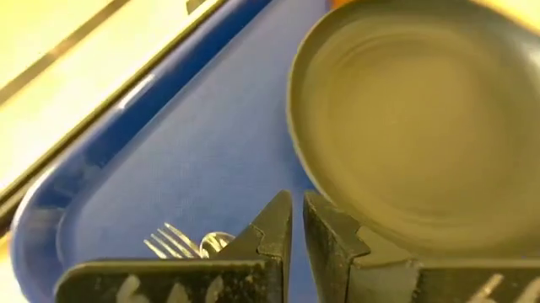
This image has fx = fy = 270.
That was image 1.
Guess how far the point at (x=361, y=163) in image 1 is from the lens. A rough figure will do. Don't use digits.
Nine inches
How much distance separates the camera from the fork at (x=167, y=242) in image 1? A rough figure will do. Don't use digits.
Nine inches
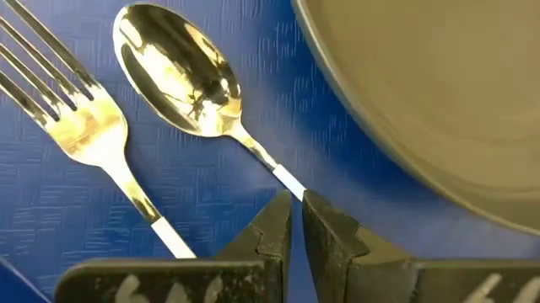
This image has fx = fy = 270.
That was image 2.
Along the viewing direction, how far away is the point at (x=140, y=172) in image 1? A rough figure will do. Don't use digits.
Ten inches
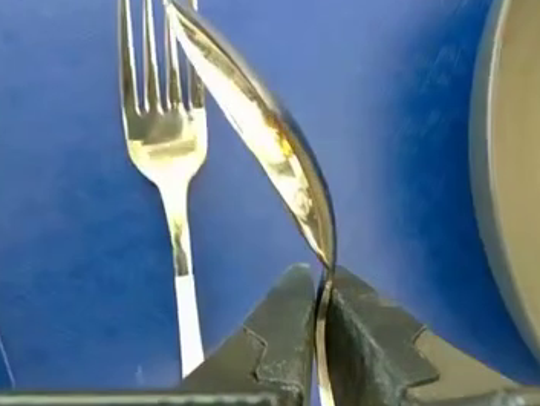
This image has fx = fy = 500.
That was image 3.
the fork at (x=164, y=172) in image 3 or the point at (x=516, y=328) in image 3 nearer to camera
The fork at (x=164, y=172) in image 3
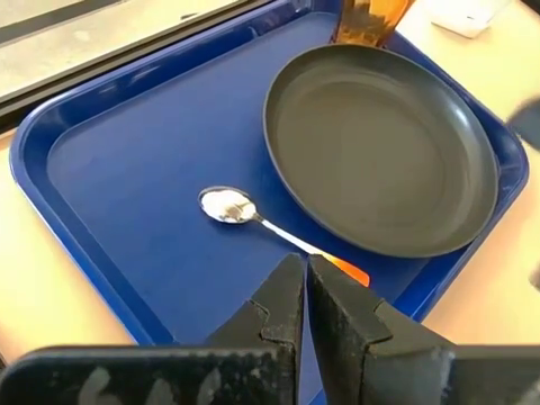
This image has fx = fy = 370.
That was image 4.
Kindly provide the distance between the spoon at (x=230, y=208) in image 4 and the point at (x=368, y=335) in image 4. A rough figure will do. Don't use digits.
Eleven inches
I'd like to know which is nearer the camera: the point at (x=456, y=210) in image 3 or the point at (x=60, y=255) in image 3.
The point at (x=60, y=255) in image 3
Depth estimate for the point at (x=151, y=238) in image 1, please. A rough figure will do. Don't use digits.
Nine inches
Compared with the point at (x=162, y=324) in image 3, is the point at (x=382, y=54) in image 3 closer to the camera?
No
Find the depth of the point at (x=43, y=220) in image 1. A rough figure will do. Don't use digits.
Nine inches
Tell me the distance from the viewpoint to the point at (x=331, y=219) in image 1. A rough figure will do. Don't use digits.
Three inches
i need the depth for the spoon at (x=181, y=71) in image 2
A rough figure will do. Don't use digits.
Four inches
